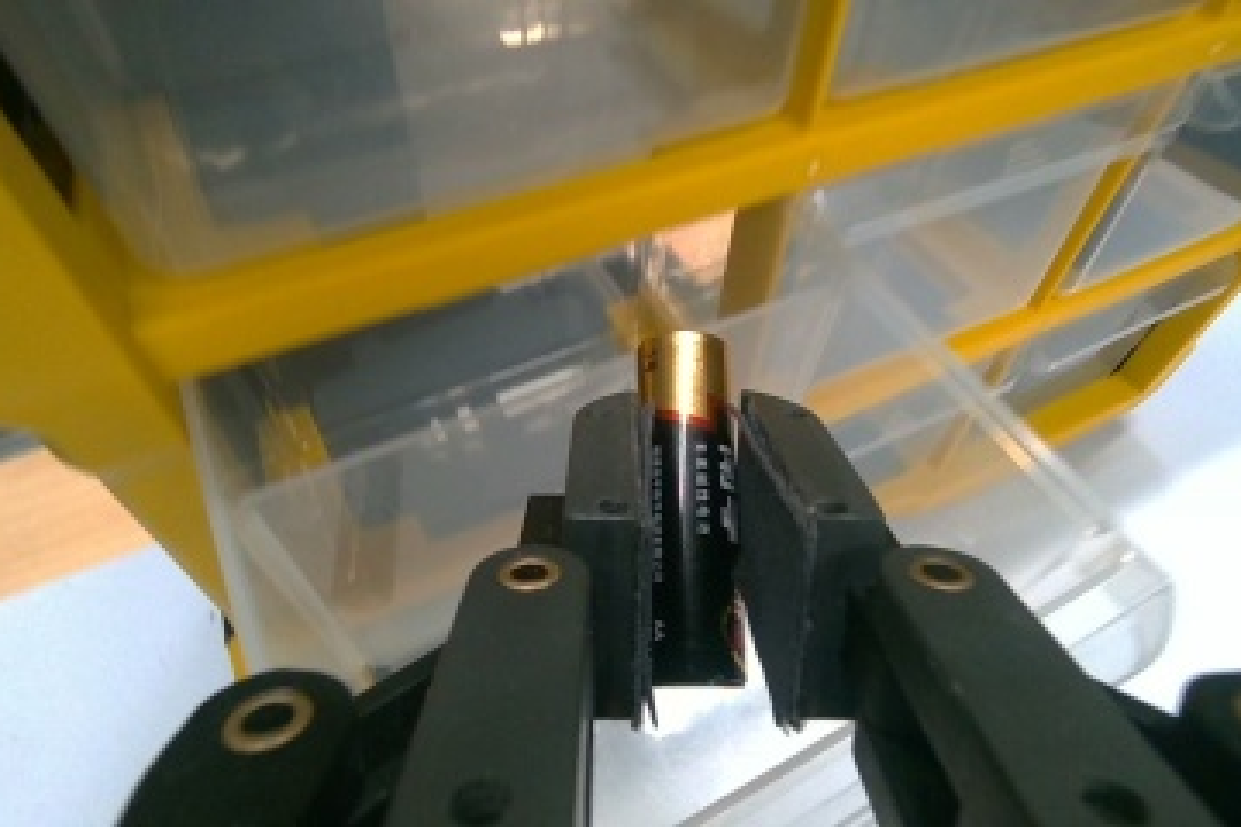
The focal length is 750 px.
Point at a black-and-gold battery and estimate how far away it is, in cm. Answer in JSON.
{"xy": [684, 356], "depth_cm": 10.8}
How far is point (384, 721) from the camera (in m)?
0.066
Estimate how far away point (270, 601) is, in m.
0.103
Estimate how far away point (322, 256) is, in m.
0.116
